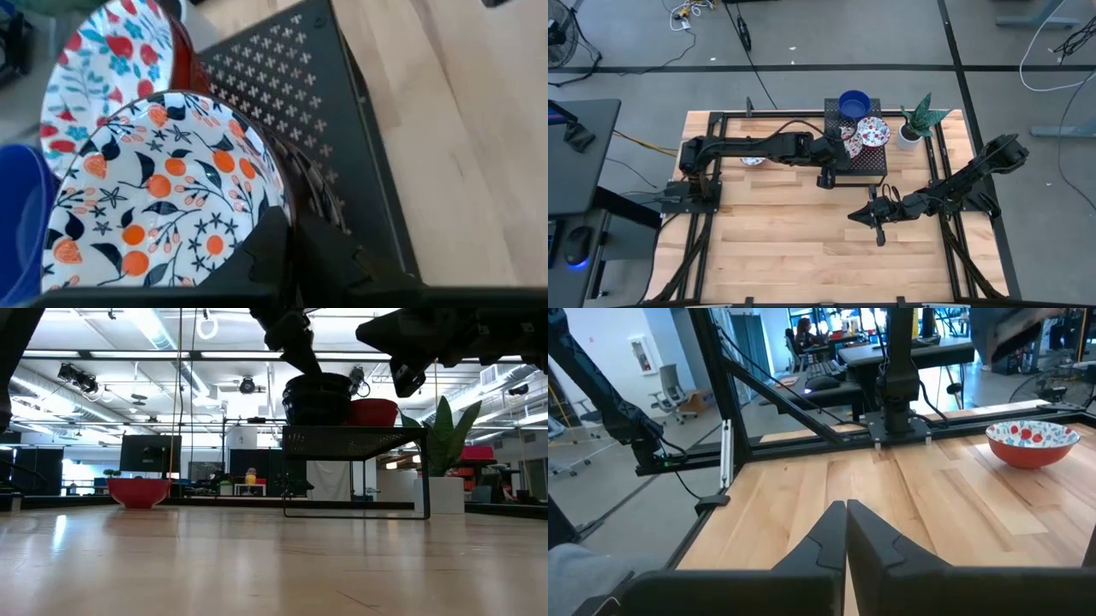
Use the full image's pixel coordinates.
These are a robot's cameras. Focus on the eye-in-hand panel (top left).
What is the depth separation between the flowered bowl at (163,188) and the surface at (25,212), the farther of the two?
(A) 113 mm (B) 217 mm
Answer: (A) 113 mm
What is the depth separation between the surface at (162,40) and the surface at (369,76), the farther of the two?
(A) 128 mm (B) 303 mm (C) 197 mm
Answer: (A) 128 mm
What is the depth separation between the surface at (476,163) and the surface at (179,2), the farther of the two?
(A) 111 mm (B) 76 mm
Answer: (A) 111 mm
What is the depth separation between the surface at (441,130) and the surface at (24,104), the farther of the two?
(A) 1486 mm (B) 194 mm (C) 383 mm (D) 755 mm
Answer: (A) 1486 mm
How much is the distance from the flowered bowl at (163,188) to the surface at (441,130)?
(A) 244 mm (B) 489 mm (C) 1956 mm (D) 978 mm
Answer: (A) 244 mm
